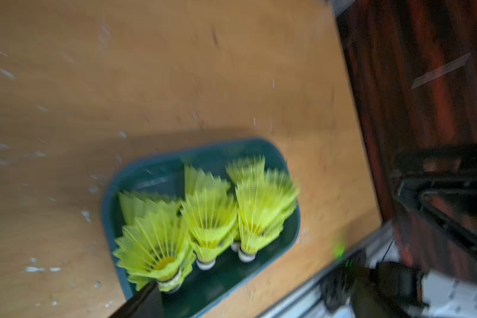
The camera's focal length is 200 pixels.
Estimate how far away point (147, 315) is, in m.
0.090
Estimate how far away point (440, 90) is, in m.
0.529
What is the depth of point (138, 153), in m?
0.266
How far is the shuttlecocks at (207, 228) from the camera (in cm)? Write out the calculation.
Actual size ≈ 5.5 cm
Edge pixels: (190, 234), (236, 219)
Size in pixels = √((236 - 190)² + (234 - 219)²) = 48 px
Distance from the camera = focal length · actual size / size in pixels = 200 · 5.5 / 48 = 22.9 cm
